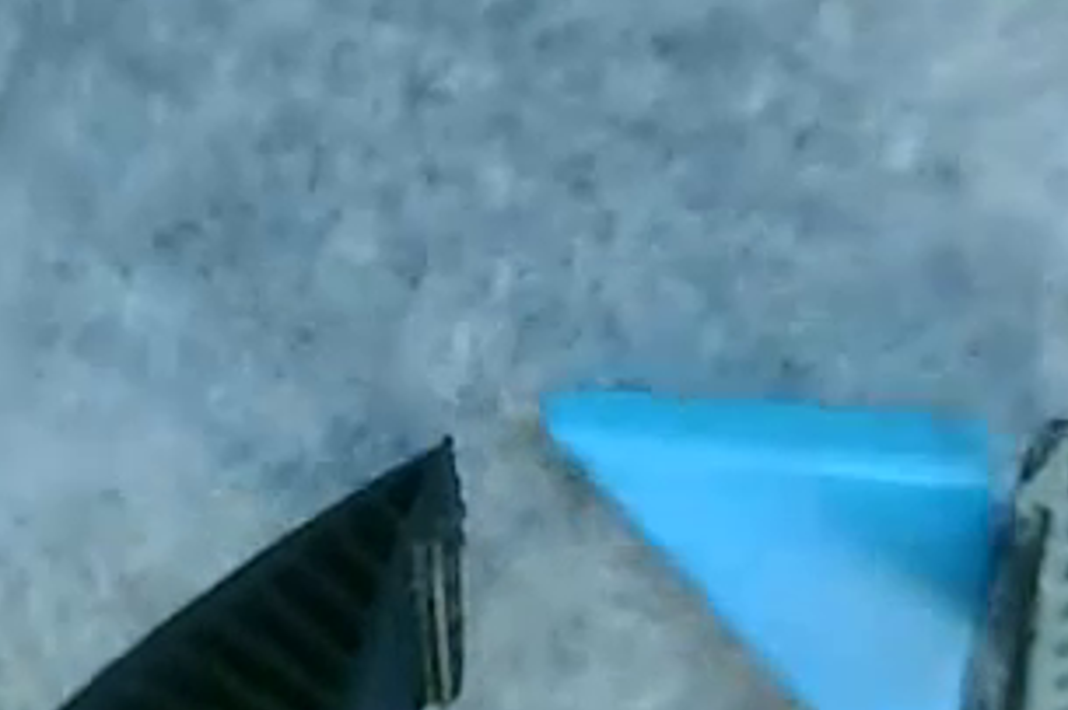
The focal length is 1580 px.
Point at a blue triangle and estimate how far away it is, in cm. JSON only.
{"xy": [831, 529], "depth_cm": 11.3}
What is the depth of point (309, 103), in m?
0.111
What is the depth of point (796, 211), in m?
0.114
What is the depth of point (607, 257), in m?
0.115
